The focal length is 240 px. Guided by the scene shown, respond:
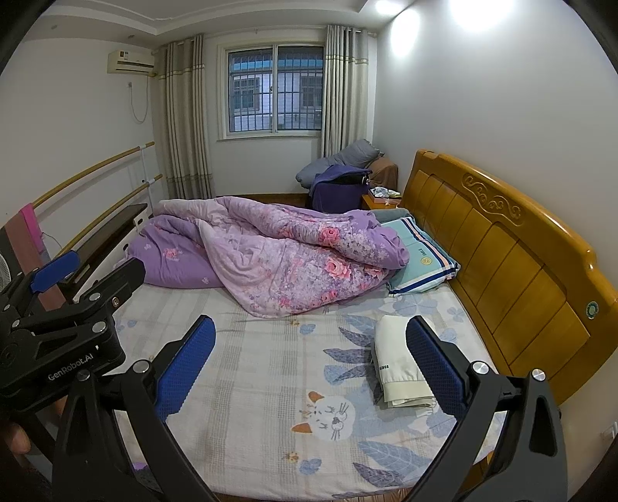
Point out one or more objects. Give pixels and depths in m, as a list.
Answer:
- wooden headboard [513,247]: 0.675 m
- striped pillow [421,259]: 1.129 m
- bed sheet [270,371]: 0.740 m
- folded cream garment [397,363]: 0.653 m

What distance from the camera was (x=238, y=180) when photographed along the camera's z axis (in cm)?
307.1

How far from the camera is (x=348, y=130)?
2.751 meters

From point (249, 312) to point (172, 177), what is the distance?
2.880 m

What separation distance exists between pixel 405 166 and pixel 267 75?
2.160 m

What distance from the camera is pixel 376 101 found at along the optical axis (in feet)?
8.473

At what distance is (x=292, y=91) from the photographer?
2623 millimetres

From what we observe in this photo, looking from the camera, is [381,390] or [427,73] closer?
[381,390]

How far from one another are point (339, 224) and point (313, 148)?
7.270 feet

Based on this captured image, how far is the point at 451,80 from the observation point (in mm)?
1008

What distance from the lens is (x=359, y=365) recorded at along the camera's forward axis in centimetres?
76.5

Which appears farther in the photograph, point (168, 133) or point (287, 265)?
point (168, 133)

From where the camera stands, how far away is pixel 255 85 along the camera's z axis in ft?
8.303

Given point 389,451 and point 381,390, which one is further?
point 381,390

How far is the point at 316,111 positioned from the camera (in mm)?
2785

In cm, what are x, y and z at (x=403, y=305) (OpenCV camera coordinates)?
(43.2, 23.4, 100.2)

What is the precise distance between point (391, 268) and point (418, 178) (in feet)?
2.965

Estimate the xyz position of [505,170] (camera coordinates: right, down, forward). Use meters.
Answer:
(0.925, -0.392, 0.780)
